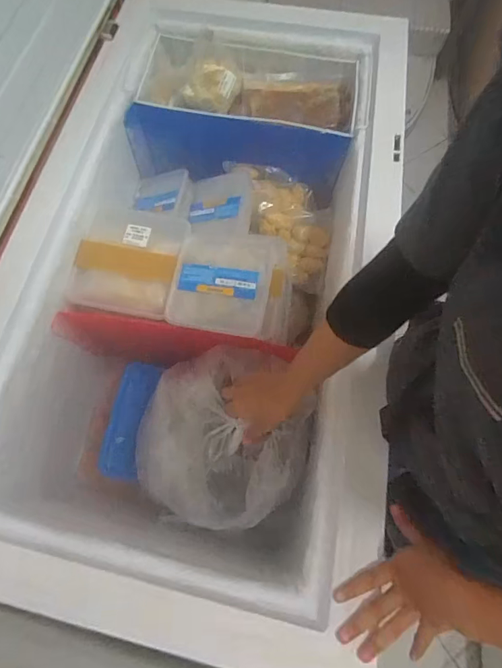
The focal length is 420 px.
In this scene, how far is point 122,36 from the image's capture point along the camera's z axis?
2.650 ft

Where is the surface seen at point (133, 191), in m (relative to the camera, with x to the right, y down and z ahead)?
(-0.277, -0.346, 0.931)

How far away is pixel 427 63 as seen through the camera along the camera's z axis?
5.324 ft

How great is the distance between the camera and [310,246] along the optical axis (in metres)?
0.910

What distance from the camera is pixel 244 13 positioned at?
0.831m

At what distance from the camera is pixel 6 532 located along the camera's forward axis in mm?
557

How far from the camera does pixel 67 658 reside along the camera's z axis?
1.688 ft

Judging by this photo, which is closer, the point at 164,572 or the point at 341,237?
the point at 164,572

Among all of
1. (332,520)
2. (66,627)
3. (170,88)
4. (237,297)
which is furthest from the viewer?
(170,88)

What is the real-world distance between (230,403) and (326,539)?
0.208 m

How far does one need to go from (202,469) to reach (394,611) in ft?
0.953

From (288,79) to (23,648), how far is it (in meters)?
1.054

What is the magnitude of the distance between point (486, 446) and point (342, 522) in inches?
12.85

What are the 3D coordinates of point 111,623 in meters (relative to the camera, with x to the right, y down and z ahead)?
(-0.162, 0.318, 0.532)

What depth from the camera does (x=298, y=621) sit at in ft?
1.795

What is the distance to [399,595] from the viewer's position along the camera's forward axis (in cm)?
53.6

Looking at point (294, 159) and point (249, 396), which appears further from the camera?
point (294, 159)

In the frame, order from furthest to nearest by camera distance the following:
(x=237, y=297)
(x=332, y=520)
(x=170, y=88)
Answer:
1. (x=170, y=88)
2. (x=237, y=297)
3. (x=332, y=520)

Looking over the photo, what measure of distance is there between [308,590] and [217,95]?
2.876 feet

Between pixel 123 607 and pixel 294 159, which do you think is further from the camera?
pixel 294 159

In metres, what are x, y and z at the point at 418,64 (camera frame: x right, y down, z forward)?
(0.693, -1.128, 1.633)

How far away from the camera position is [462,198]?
28.1 centimetres

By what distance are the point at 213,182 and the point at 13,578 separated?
0.758m
